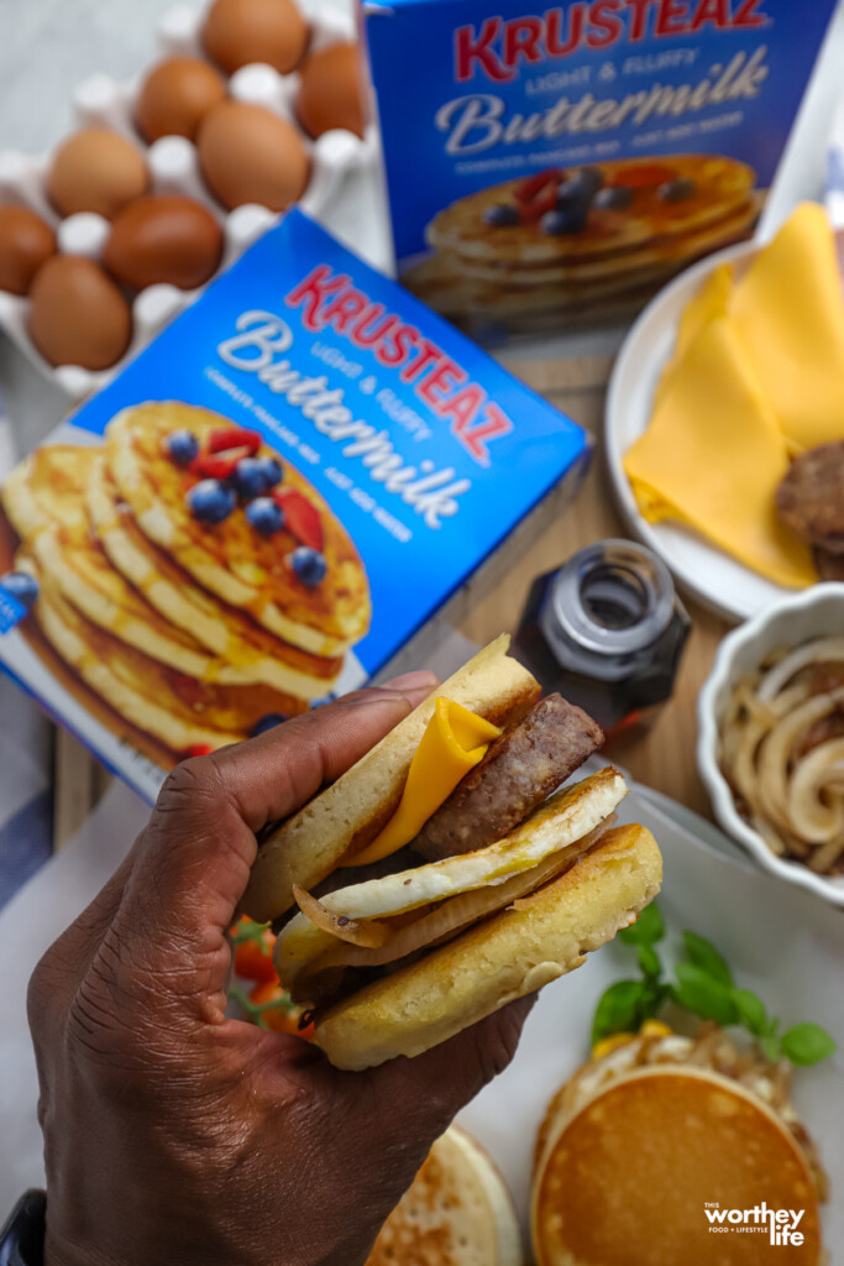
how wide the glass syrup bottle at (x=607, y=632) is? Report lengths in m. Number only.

0.06

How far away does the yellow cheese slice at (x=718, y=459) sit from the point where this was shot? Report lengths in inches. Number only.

23

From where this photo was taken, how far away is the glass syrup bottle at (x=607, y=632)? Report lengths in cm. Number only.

50

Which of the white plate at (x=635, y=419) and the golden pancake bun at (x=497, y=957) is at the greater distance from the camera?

white plate

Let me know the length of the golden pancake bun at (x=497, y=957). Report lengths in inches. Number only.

4

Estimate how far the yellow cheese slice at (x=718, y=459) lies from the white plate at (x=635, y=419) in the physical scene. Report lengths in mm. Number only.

42

